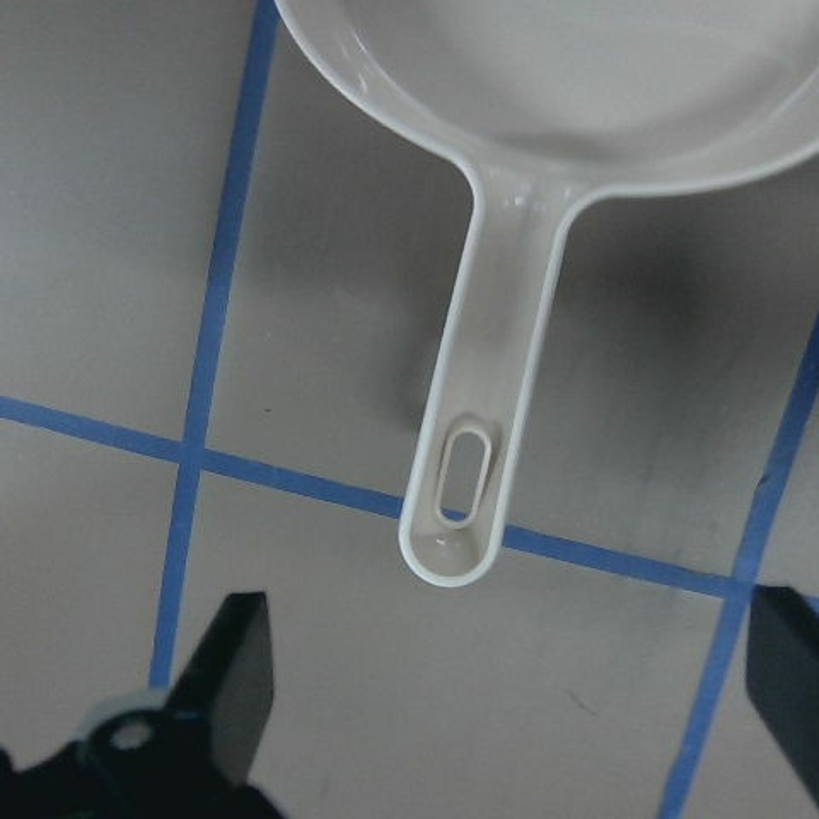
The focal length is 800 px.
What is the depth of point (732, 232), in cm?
30.2
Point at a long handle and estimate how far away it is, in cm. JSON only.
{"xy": [483, 376], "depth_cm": 25.7}
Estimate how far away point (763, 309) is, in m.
0.308
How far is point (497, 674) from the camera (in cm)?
35.1
